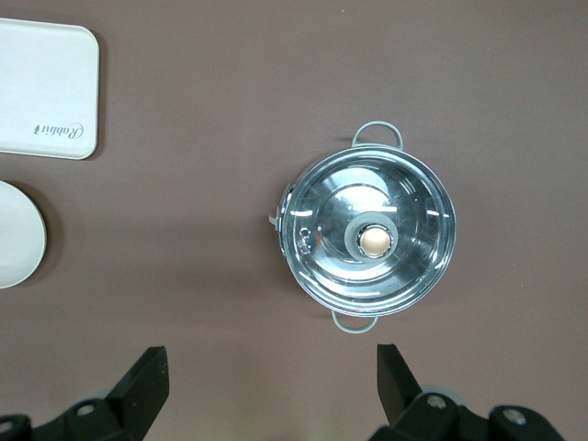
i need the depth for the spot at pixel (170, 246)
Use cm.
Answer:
64.4
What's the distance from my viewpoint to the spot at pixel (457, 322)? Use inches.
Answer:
25.3
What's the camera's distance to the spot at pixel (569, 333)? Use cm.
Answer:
63.9
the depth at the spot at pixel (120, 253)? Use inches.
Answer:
25.5
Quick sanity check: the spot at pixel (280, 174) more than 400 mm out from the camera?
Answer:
yep
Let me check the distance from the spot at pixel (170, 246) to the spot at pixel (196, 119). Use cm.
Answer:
23.0
